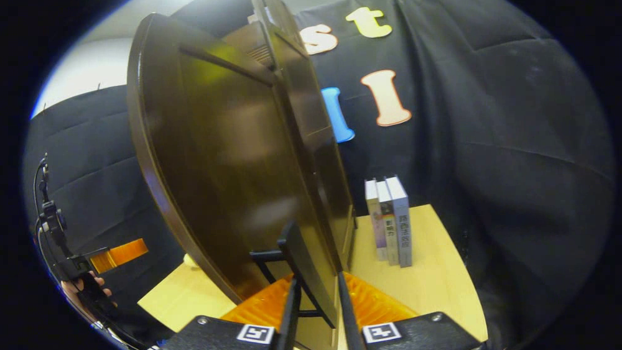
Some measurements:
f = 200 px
Prompt: Does point (191, 131) lie farther from the camera than point (418, 95)? Write 1 for yes and 0 for no.
Response: 0

Prompt: Can you tell me whether point (252, 303) or point (287, 124) is closer to the camera?
Response: point (252, 303)

Prompt: Between point (338, 74) and point (191, 131), how far is it, in centimetres? A rough figure will do.
Response: 89

